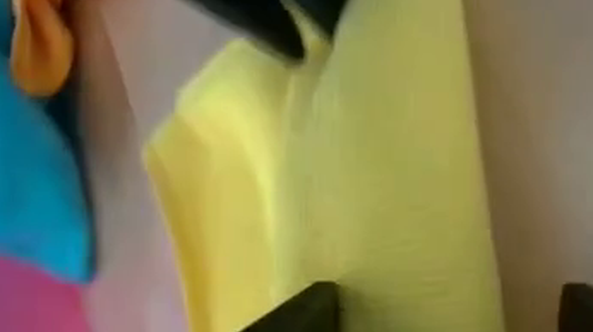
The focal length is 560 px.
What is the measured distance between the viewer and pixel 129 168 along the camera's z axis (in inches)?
10.65

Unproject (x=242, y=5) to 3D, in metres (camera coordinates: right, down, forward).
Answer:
(-0.011, -0.036, 0.134)

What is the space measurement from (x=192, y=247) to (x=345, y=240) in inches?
3.67

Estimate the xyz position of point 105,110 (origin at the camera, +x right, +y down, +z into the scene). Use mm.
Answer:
(-89, -26, 290)

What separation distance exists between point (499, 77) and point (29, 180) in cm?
23.4

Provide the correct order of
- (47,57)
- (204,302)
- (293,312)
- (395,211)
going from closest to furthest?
(293,312) < (395,211) < (204,302) < (47,57)

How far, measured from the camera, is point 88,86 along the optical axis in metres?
0.30

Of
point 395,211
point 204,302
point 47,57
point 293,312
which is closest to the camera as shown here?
point 293,312

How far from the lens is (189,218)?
19.5cm

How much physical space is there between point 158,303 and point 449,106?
18.0cm

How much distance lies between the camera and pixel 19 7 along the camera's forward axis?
29.4 centimetres

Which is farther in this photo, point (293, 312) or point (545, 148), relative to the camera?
point (545, 148)

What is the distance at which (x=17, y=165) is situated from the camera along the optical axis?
0.28 m

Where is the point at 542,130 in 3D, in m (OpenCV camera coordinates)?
(0.053, -0.008, 0.113)

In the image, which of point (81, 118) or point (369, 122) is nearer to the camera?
point (369, 122)

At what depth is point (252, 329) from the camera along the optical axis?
0.08 metres

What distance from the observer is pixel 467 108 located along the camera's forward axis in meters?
0.11

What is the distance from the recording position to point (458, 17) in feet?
0.38

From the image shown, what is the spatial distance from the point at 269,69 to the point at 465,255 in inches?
3.31

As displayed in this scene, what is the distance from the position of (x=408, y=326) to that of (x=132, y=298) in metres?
0.19

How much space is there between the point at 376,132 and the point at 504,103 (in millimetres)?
32

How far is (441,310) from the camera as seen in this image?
10.4 cm

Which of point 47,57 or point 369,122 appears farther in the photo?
point 47,57
